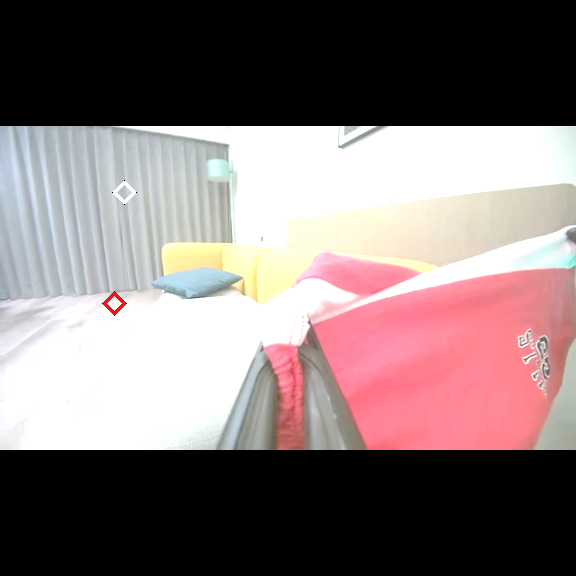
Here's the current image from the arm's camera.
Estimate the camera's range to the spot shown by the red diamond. 243.1 cm
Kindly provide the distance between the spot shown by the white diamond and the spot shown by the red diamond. 149.6 cm
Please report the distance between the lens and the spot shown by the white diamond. 277.8 cm
